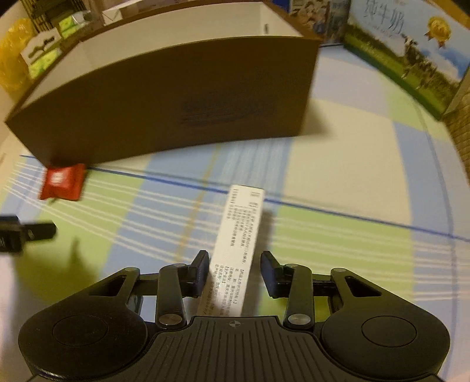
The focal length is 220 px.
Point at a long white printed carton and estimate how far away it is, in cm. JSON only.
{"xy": [238, 250], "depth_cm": 12.3}
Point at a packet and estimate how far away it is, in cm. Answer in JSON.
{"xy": [63, 182], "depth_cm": 20.7}
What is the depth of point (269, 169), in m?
0.22
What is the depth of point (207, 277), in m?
0.12
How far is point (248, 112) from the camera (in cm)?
19.9
